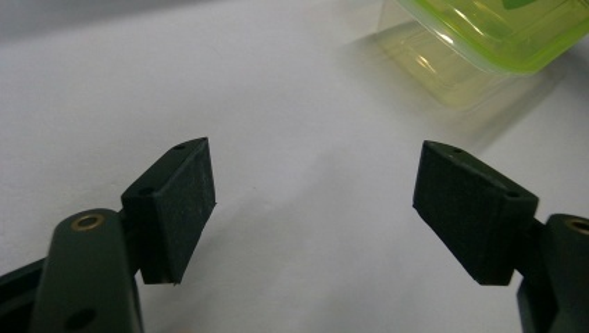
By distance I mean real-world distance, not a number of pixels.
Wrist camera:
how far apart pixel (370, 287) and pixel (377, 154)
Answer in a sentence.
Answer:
Taking depth into account, pixel (370, 287) and pixel (377, 154) are 7.2 cm apart.
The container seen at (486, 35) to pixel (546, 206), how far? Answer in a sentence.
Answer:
The estimated distance from pixel (546, 206) to the container seen at (486, 35) is 10.8 cm.
